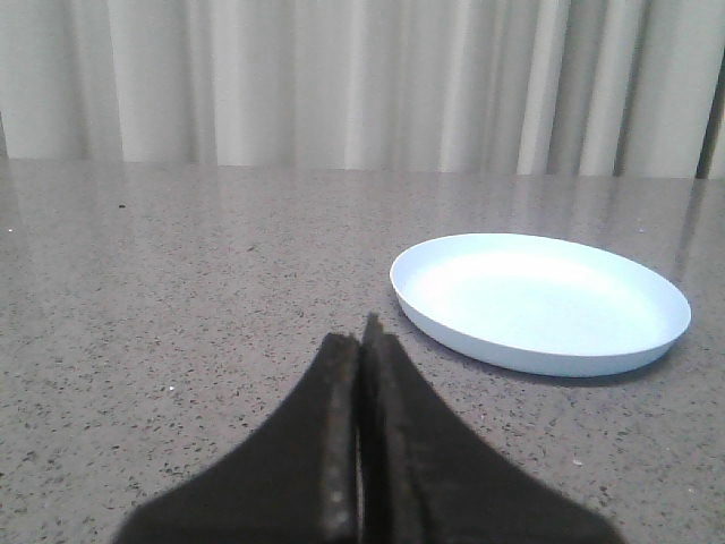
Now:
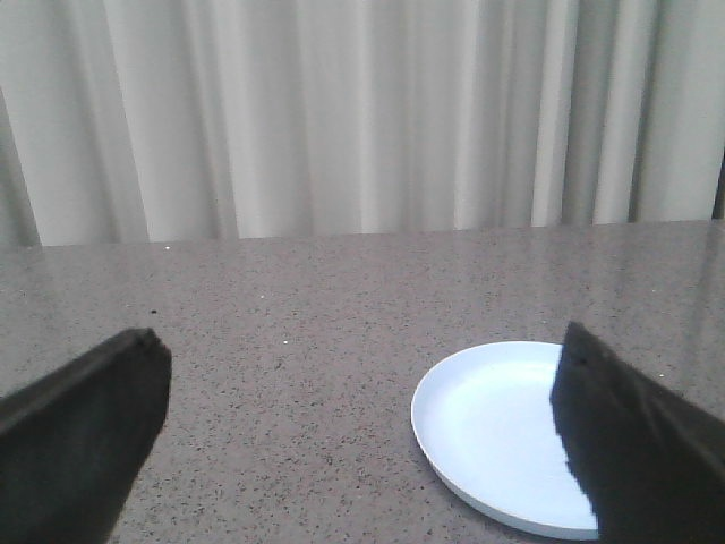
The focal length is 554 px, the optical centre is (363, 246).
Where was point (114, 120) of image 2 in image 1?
[96, 27]
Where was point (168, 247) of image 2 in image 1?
[142, 166]
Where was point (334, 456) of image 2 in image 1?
[306, 311]
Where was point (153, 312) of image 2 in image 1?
[121, 206]
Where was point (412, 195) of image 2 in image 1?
[399, 134]
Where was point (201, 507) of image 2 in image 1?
[157, 340]
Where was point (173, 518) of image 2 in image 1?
[126, 346]
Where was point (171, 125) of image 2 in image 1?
[155, 37]
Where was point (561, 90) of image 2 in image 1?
[555, 31]
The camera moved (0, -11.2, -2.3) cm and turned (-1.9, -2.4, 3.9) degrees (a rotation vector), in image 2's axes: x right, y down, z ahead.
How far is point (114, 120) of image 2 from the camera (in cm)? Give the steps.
Same point in image 1: (96, 27)
Lens distortion: small
Without the rotation = (96, 27) rotated by (1.9, 2.4, -3.9) degrees = (106, 28)
Parallax in y = 28 − 120 = -92 px
Pixels from centre = 28 − 246 = -218 px
Depth = (focal length × move down − pixels from centre × move ahead) ÷ parallax = (554 × (-11.2) − (-218) × (-2.3)) ÷ (-92) = (-6204.8 − 501.4) ÷ (-92) = -6706.2 ÷ (-92) = 72.9 cm
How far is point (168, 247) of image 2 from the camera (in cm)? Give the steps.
Same point in image 1: (142, 166)
Lens distortion: small
Without the rotation = (142, 166) rotated by (1.9, 2.4, -3.9) degrees = (162, 163)
Parallax in y = 163 − 247 = -84 px
Pixels from centre = 163 − 246 = -83 px
Depth = (focal length × move down − pixels from centre × move ahead) ÷ parallax = (554 × (-11.2) − (-83) × (-2.3)) ÷ (-84) = (-6204.8 − 190.9) ÷ (-84) = -6395.7 ÷ (-84) = 76.1 cm
